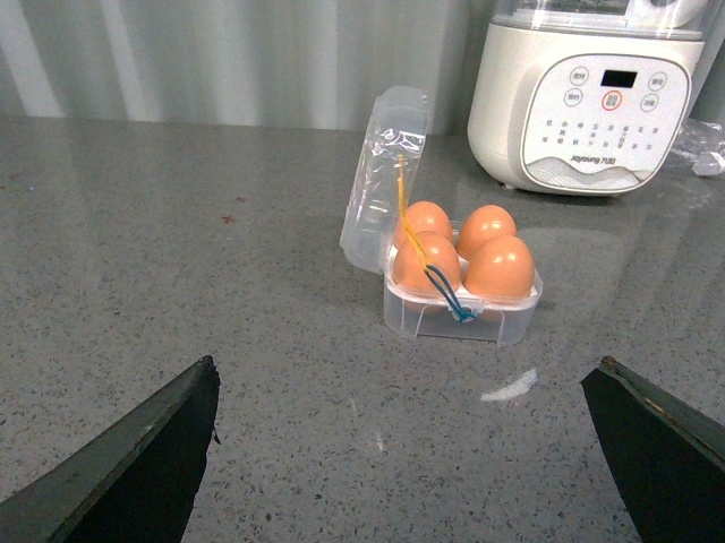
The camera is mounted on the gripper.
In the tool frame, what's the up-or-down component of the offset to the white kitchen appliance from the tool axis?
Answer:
8 millimetres up
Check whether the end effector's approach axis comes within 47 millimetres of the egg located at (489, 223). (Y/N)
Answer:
N
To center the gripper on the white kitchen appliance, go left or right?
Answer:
Right
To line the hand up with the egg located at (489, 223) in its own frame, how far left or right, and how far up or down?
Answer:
78 millimetres right / 51 millimetres down
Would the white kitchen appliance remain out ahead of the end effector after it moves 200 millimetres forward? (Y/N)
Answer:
Y
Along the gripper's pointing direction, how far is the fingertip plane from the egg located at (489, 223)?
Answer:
204 millimetres
